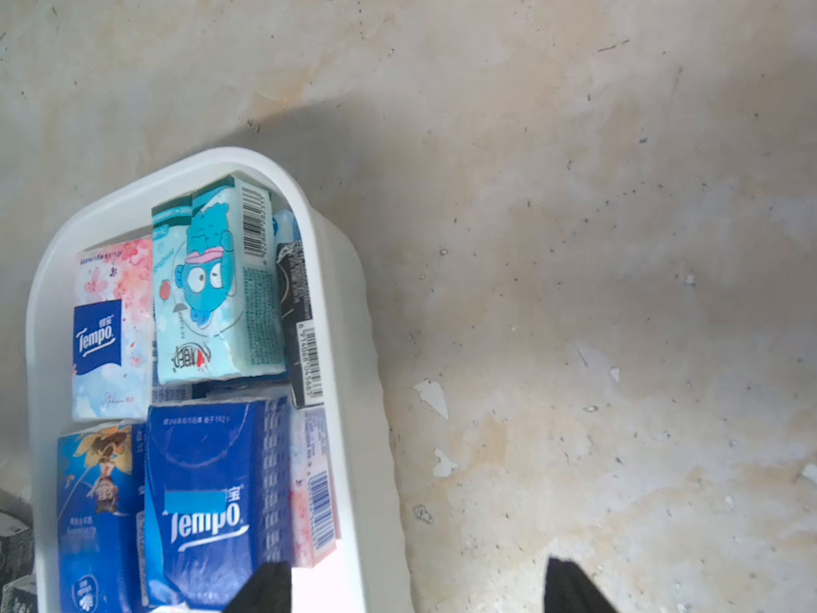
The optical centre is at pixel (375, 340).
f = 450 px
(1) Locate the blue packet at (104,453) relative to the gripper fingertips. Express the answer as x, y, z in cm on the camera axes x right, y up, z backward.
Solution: [-12.5, 0.3, -9.5]
